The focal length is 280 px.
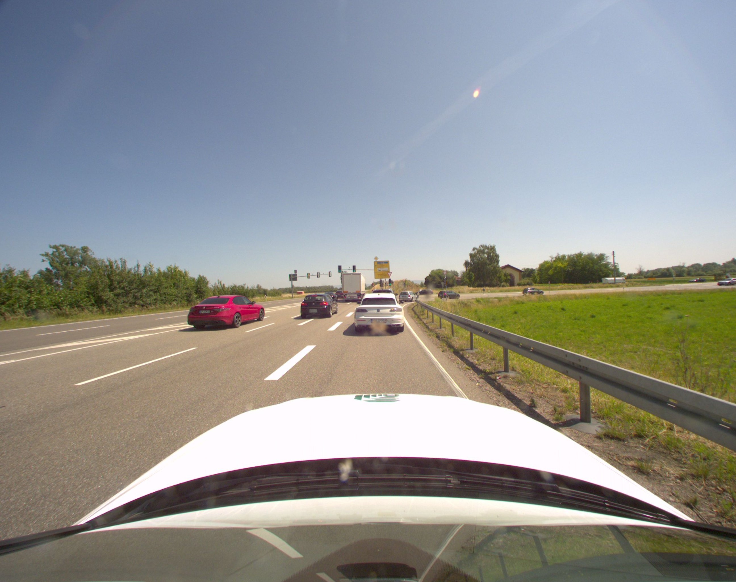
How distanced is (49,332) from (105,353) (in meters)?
8.58

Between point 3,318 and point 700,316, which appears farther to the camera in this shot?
point 700,316

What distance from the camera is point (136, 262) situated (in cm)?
2563

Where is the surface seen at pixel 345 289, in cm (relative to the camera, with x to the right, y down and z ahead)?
(-371, 2, 3719)

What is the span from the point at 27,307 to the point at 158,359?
20108mm

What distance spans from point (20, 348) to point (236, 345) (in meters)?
6.81

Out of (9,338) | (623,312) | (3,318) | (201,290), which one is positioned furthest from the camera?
(201,290)

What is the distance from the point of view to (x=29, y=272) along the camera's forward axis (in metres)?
18.2

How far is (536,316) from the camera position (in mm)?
28134

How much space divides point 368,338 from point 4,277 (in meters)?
23.0

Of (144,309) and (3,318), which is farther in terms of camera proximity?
(144,309)

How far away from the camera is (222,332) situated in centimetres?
1101

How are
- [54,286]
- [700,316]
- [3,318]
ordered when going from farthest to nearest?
[700,316] → [54,286] → [3,318]

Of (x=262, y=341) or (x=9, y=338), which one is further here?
(x=9, y=338)

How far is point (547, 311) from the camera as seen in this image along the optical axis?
3160 cm

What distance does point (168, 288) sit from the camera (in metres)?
28.4

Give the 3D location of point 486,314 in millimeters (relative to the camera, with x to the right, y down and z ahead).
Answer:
(13041, 2832, 31673)

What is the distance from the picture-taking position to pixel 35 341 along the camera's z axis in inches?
378

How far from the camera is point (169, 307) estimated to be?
89.4ft

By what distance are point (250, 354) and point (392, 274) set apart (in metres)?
38.9

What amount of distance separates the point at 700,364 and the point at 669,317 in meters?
16.6

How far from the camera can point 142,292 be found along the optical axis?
82.1 feet

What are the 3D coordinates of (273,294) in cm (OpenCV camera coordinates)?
(-2235, 111, 6145)
